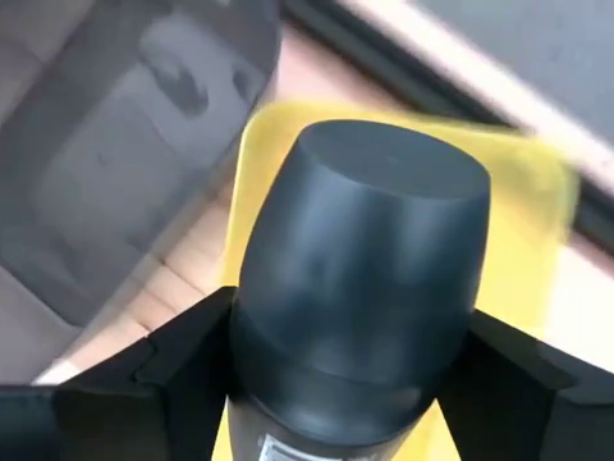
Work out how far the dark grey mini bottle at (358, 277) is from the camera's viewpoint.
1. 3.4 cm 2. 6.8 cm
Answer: 2. 6.8 cm
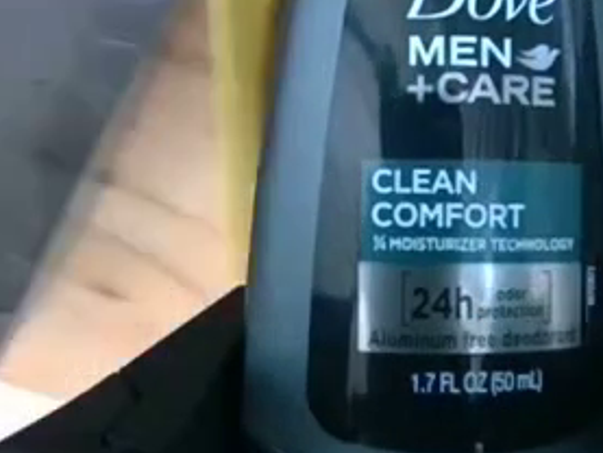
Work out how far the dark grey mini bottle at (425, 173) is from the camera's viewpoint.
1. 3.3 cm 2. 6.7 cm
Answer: 2. 6.7 cm
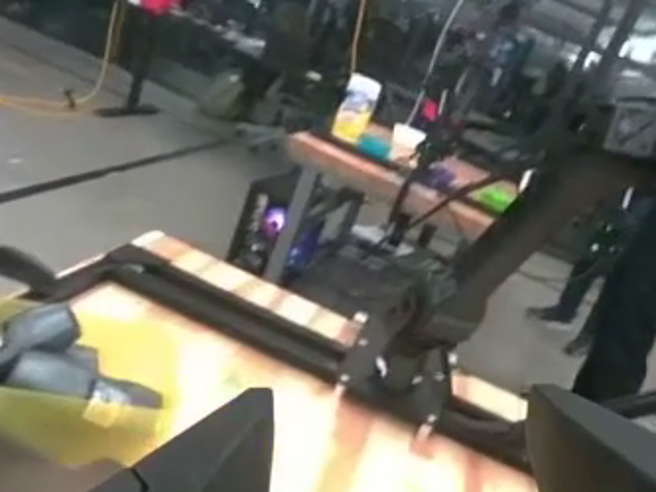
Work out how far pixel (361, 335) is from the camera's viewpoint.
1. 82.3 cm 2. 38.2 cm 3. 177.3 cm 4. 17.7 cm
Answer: 1. 82.3 cm
